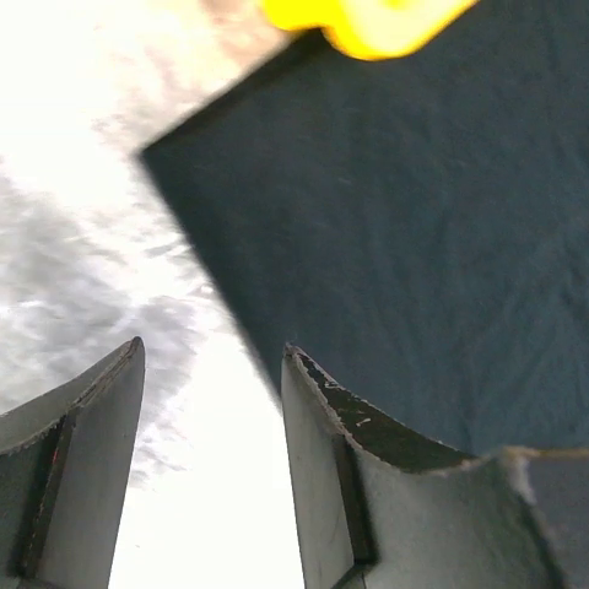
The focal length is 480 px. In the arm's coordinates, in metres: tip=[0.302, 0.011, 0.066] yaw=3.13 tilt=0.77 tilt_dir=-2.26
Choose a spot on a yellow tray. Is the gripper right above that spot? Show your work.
Yellow tray: pixel (368, 19)
Where the gripper would land: (145, 304)
Offset right in the picture ≈ 0.045 m
Offset up in the picture ≈ 0.097 m
Picture right, in the arm's axes = (cos(yaw), sin(yaw)) = (cos(3.13), sin(3.13)) = (-1.000, 0.012)
Picture up, in the arm's axes = (-sin(yaw), cos(yaw)) = (-0.012, -1.000)
Move = offset right × picture right + offset up × picture up = 0.045 × (-1.000, 0.012) + 0.097 × (-0.012, -1.000) = (-0.046, -0.096) m
New position = tip + move = (0.302, 0.011) + (-0.046, -0.096) = (0.256, -0.085) m
Distance to move = √((-0.046)² + (-0.096)²) = 0.106 m
Lined up (within 0.02 m)? 0.106 ≥ 0.02, so no
